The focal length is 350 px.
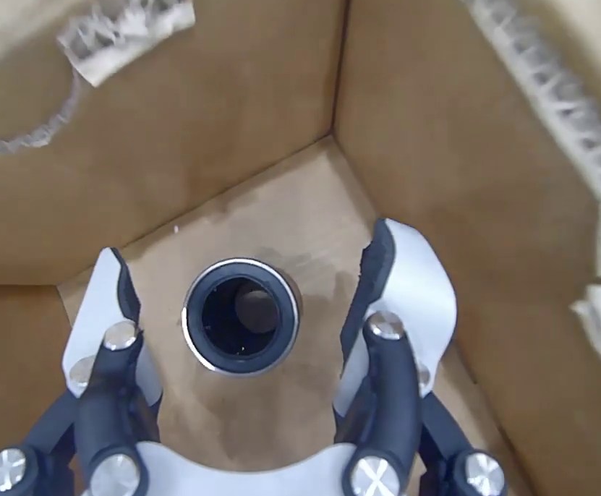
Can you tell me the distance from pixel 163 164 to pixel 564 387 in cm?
17.3

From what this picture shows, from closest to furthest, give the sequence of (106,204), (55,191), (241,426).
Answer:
1. (55,191)
2. (106,204)
3. (241,426)

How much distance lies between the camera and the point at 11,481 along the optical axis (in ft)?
0.191

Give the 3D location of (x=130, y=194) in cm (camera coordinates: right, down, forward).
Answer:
(-8.4, -2.7, 15.9)

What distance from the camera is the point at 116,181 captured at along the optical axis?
14.2 centimetres

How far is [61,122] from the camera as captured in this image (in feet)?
0.319

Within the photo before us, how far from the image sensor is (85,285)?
21.7cm

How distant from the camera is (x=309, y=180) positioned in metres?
0.220

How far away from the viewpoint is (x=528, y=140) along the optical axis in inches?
3.03

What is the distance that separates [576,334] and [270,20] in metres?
0.126

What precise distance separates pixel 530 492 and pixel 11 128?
293mm

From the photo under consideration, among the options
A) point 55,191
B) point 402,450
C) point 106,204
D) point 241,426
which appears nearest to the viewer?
point 402,450

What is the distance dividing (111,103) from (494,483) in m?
0.140

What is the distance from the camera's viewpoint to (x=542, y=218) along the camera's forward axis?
0.281 feet

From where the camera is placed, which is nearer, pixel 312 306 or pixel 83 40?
pixel 83 40

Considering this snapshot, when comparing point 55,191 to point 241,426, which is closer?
point 55,191

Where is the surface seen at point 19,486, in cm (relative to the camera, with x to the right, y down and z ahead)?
(-5.4, 4.7, 5.8)

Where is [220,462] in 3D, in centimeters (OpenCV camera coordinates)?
(-4.9, 12.9, 20.2)

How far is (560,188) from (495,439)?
0.179 meters

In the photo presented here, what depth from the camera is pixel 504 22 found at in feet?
0.229

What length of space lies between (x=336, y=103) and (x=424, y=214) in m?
0.080

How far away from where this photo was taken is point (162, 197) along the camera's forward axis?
7.12 inches

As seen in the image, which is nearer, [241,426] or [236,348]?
[236,348]
